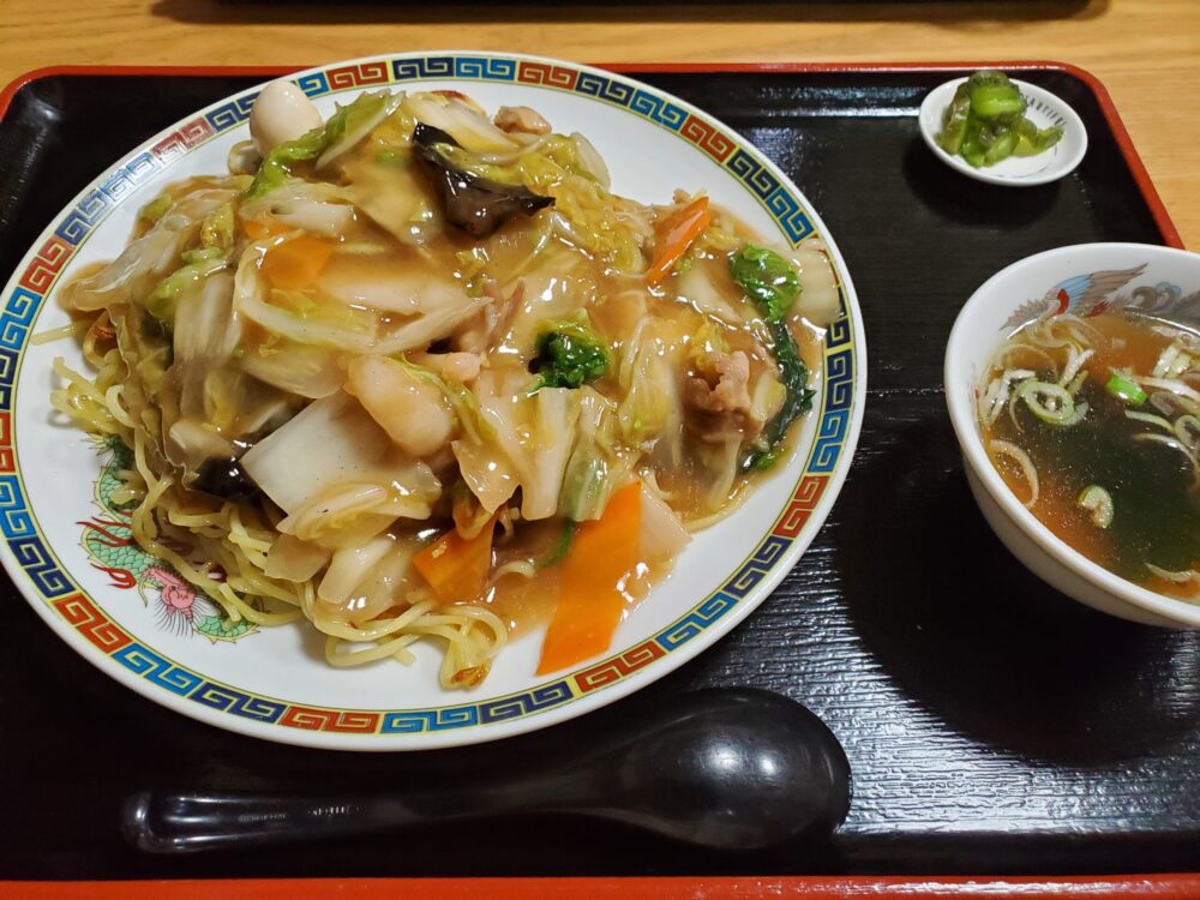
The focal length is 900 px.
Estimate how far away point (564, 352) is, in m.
0.245
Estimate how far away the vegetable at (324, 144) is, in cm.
30.5
